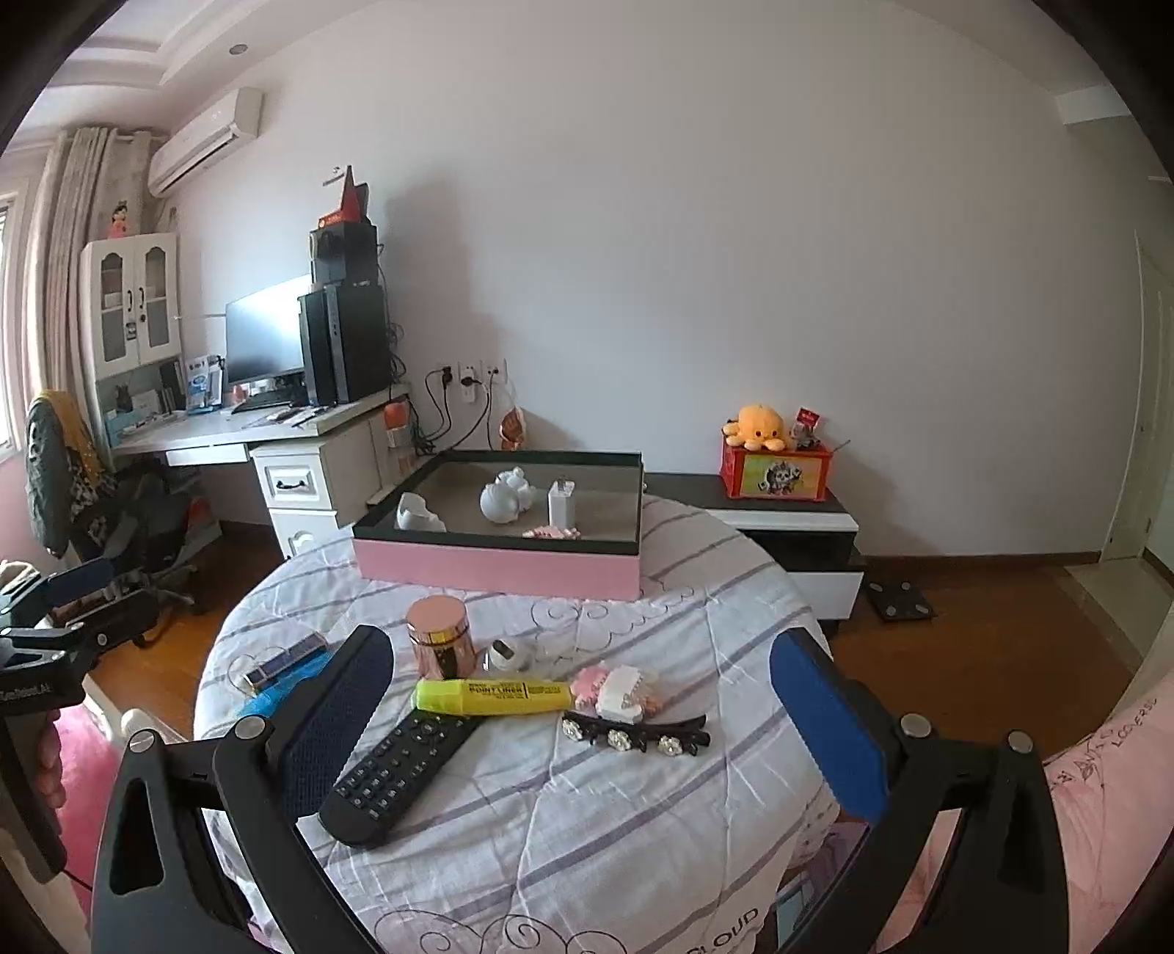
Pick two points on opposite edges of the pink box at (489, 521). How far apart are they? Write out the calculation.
Real size ≈ 30.1 cm
Edge pixels: (364, 516), (639, 528)
Apparent size = √((639 − 364)² + (528 − 516)²) = 275 px
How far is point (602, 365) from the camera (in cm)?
141.6
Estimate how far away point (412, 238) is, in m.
1.304
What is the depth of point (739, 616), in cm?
35.6
